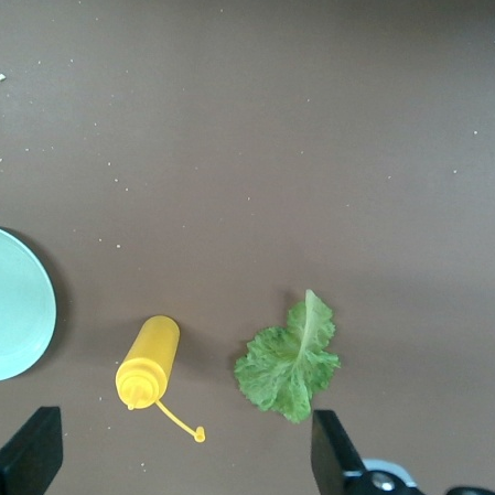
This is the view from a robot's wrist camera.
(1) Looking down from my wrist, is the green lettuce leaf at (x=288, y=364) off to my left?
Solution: No.
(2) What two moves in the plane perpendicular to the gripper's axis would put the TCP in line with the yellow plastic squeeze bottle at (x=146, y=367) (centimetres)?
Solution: 5.3 cm to the left; 5.8 cm down.
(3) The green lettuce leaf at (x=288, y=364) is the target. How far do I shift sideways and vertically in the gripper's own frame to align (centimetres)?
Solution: 9.6 cm to the right; 9.8 cm down.
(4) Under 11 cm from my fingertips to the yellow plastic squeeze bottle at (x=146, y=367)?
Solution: No.
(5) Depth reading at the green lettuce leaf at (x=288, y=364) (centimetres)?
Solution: 50.5 cm.
